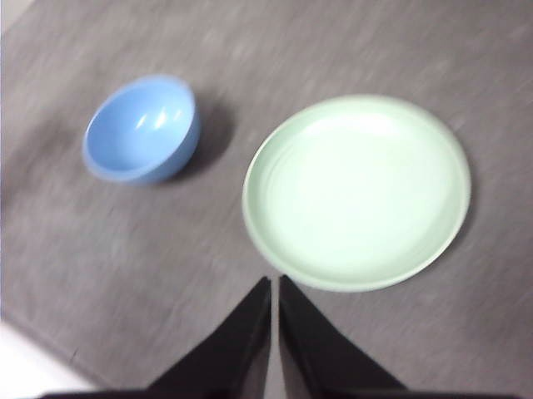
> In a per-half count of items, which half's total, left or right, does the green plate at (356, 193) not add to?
left
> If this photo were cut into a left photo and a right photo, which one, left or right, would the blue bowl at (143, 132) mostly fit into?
left
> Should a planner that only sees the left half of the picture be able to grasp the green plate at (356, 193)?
no
